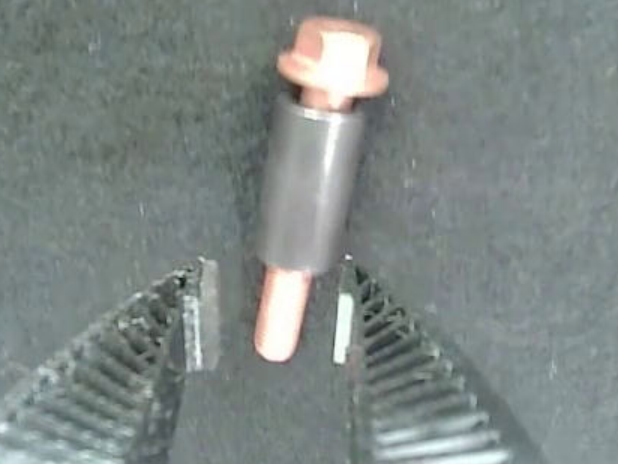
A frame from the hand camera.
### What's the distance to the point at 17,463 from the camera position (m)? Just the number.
0.083

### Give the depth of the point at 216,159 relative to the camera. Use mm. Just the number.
143

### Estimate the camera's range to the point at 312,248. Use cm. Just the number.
13.3

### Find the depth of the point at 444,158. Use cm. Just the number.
14.4

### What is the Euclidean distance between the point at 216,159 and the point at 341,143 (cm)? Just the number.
3.3

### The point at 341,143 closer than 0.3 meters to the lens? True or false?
true

